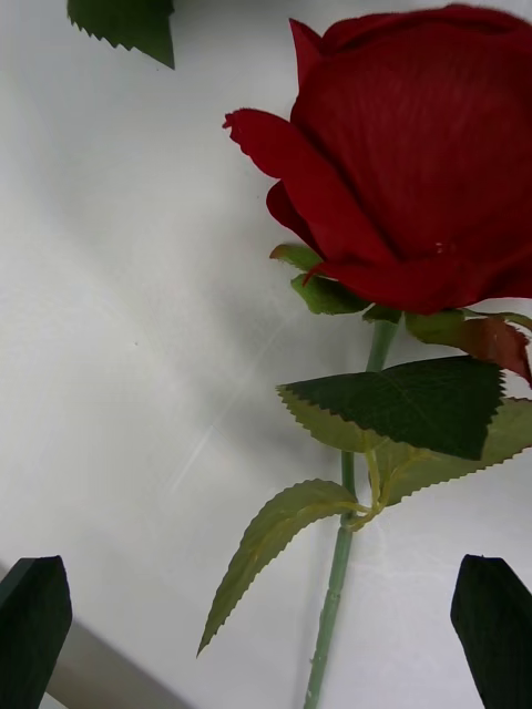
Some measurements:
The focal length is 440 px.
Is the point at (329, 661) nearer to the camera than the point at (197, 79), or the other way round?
The point at (197, 79).
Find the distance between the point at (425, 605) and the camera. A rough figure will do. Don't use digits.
Seven inches.
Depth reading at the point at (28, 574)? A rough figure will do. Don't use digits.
Four inches.
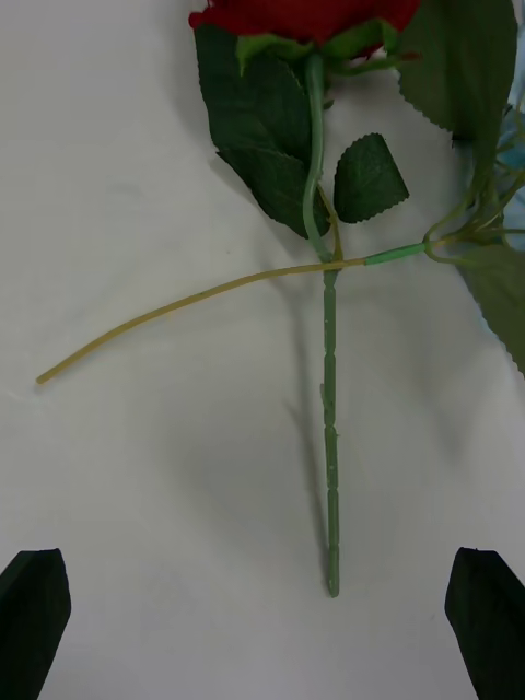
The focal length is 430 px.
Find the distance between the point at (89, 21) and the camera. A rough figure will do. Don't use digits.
Seven inches.
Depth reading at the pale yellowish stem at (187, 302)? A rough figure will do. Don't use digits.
Seven inches.
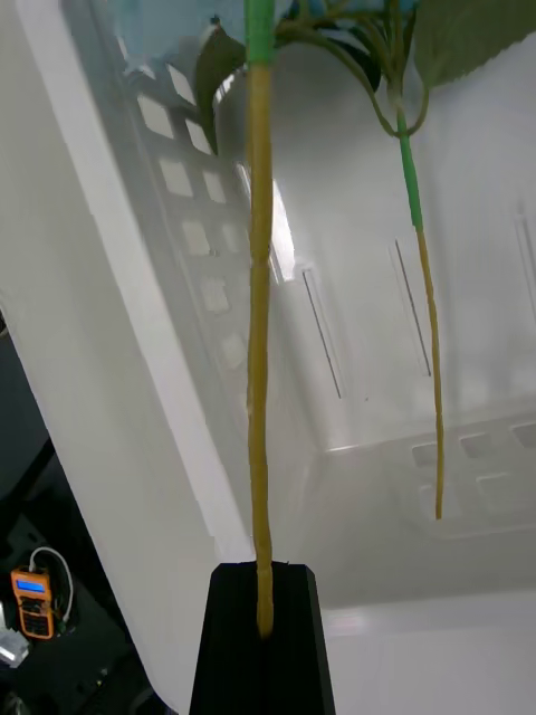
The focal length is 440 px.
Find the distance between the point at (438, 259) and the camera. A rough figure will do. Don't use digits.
Nine inches.
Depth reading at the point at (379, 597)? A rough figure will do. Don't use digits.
Six inches.
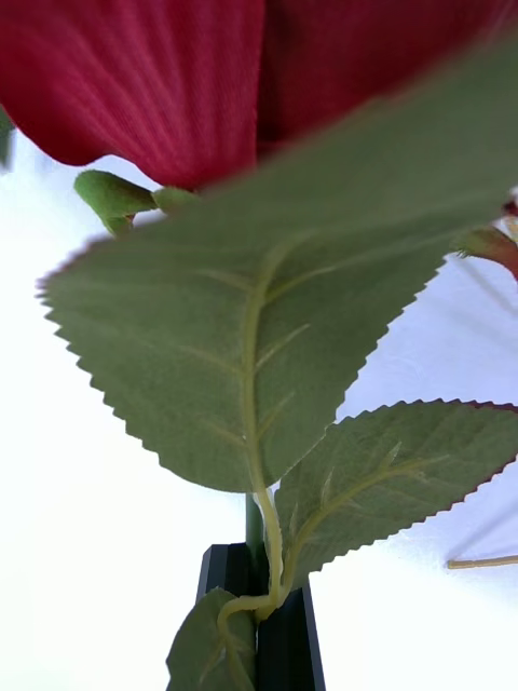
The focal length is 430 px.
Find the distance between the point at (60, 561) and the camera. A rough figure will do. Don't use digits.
Seven inches.
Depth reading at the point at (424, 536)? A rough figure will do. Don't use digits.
Seven inches.
